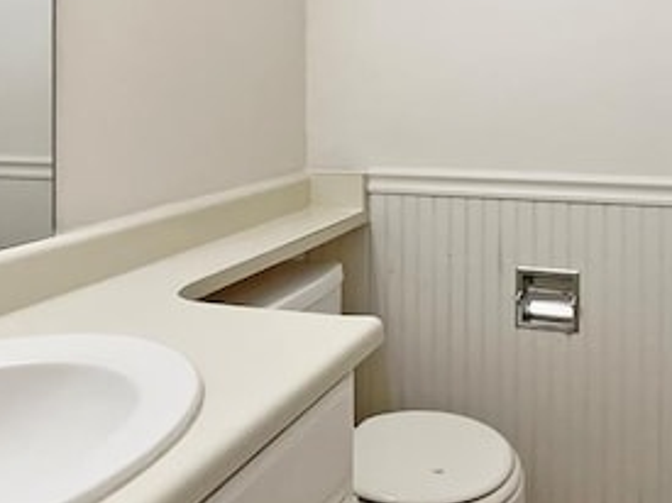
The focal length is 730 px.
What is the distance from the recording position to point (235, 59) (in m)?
1.78

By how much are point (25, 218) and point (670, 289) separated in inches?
52.4

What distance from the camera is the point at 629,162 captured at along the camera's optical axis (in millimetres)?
1666

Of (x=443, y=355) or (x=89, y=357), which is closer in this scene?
(x=89, y=357)

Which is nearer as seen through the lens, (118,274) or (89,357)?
(89,357)

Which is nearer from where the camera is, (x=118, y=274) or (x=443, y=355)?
(x=118, y=274)

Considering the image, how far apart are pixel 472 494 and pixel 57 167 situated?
0.93 meters

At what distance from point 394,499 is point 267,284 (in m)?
0.58

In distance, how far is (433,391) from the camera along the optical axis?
78.7 inches

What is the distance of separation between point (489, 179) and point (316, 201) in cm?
49

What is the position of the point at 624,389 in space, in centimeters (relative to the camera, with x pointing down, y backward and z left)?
(34, -175, -71)

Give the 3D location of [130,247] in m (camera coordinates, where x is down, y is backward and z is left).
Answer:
(-0.02, -1.47, 0.36)

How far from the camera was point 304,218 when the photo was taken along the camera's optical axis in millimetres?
1916

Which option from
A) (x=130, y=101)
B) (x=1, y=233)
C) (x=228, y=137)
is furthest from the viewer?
(x=228, y=137)

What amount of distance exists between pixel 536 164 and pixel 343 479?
3.32ft

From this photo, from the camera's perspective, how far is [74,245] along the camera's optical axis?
1.36 m

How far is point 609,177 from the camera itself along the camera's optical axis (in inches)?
66.5

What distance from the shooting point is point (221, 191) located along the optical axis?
1777 mm

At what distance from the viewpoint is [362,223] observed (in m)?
2.00

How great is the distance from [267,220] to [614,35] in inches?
37.8

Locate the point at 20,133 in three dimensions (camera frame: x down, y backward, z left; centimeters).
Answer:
(-20, -132, 49)

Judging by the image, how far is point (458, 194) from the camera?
188 centimetres

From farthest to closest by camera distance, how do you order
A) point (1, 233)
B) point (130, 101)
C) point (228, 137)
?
point (228, 137) > point (130, 101) > point (1, 233)
